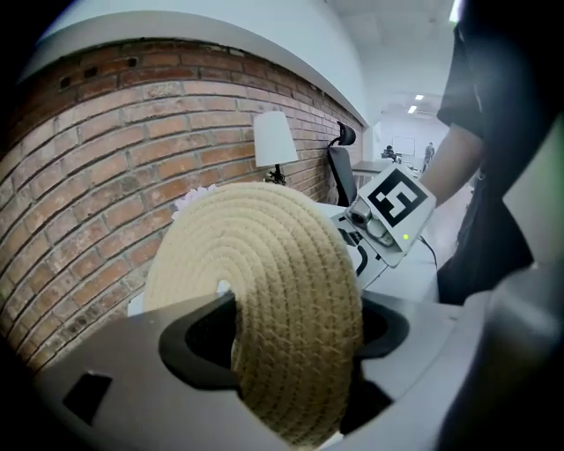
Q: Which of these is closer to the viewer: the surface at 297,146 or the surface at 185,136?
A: surface at 185,136
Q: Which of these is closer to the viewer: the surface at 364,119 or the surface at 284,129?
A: surface at 284,129
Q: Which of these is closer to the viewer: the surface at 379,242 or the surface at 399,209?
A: surface at 399,209
